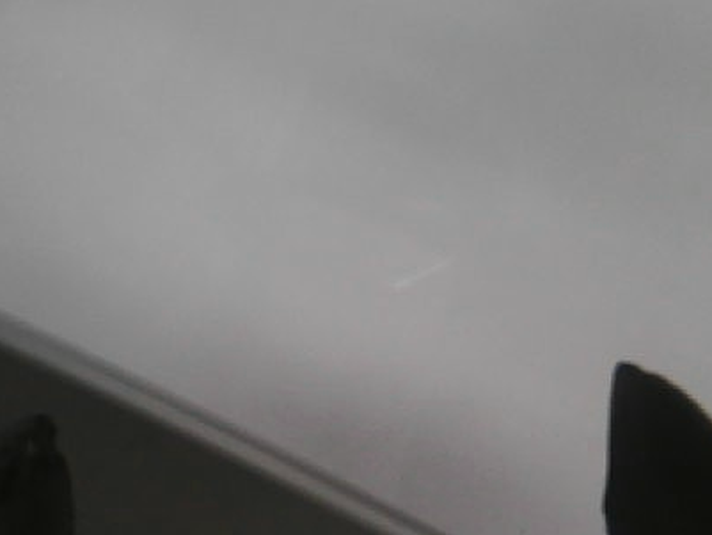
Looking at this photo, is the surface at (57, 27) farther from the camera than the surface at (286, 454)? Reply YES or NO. NO
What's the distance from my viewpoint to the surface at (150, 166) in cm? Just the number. 37.7
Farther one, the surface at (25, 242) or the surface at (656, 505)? surface at (25, 242)
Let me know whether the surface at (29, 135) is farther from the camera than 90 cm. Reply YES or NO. NO
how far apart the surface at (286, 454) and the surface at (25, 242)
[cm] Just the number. 16.6
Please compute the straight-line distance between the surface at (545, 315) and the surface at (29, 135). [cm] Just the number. 24.1
